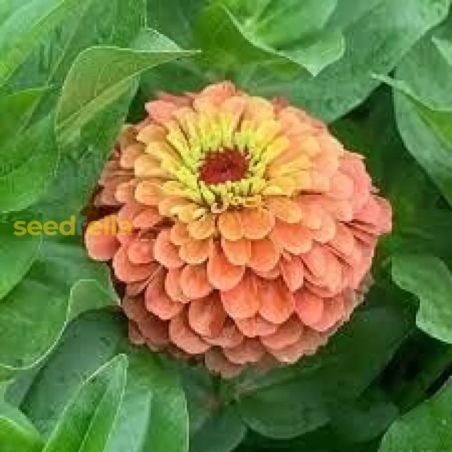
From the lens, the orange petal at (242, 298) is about 49 cm away.
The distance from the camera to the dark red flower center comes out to 51 cm.
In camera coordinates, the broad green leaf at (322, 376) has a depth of 57 cm.
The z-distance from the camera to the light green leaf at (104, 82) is 49 cm.
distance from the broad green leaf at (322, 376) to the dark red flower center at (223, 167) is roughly 9 cm
